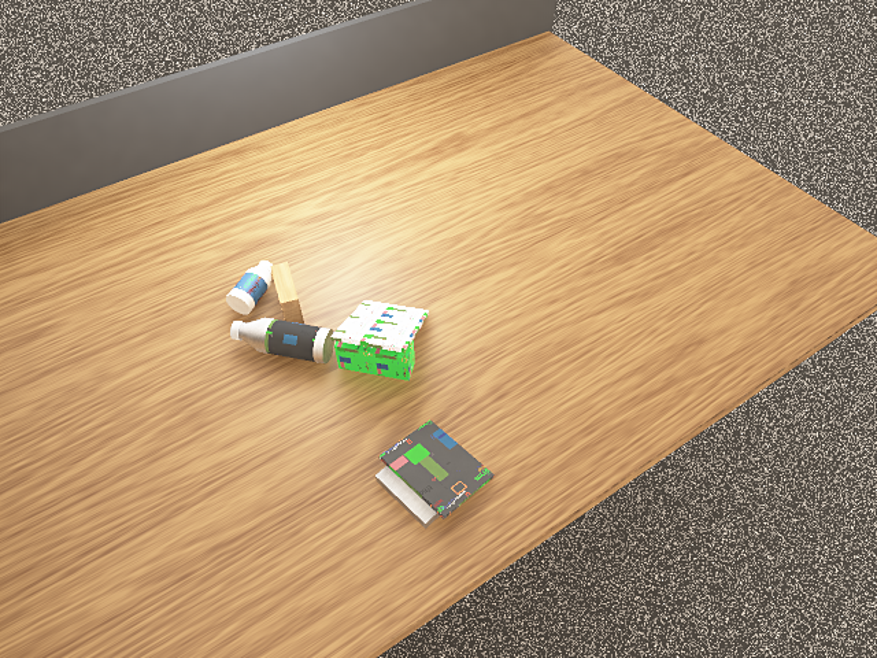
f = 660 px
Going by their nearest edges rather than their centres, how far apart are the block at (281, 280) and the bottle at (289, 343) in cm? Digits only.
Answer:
1.2
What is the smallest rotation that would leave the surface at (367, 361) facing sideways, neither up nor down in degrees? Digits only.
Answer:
0
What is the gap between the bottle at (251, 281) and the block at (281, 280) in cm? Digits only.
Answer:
0.9
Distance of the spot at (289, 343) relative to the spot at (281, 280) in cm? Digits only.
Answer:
12.1
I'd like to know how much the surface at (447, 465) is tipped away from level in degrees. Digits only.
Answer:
12
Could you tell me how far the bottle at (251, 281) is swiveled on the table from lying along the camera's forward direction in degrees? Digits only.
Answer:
22
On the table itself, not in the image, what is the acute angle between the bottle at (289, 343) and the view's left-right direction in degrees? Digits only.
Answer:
12
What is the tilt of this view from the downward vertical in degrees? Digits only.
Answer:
39
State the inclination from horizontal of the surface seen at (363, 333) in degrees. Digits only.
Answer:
28
